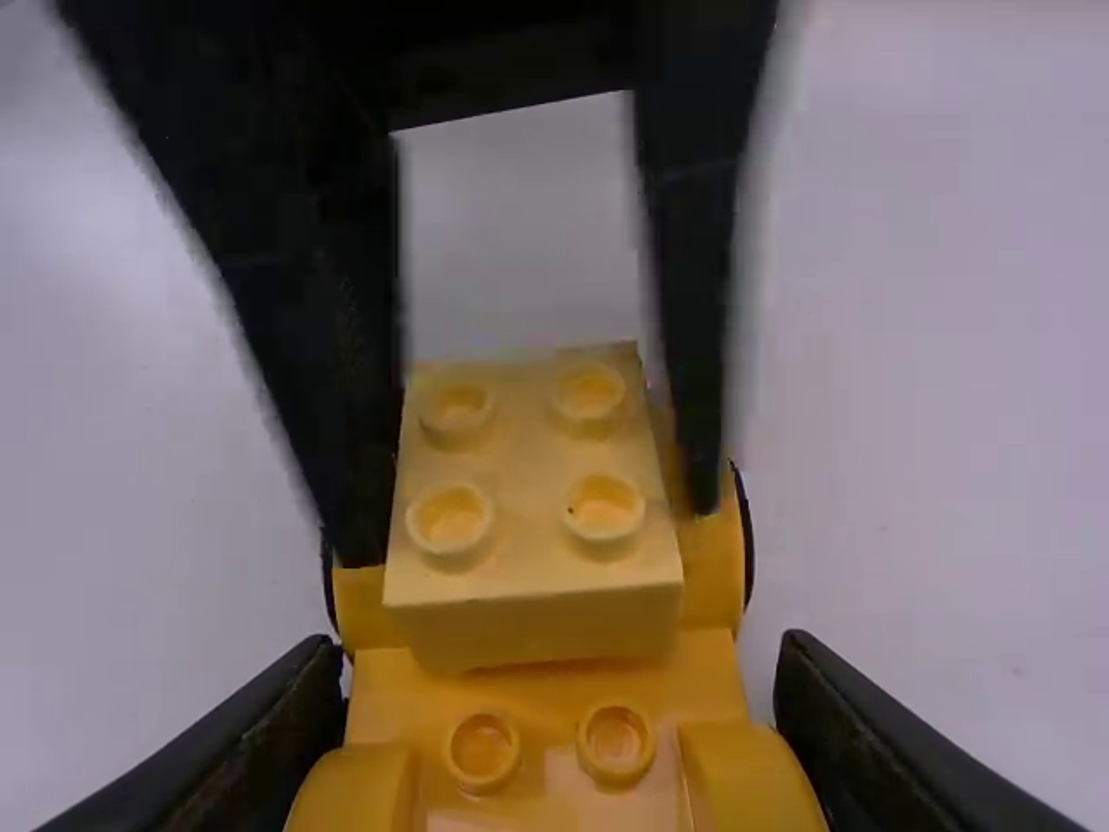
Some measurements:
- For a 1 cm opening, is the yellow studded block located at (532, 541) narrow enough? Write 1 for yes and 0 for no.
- 0
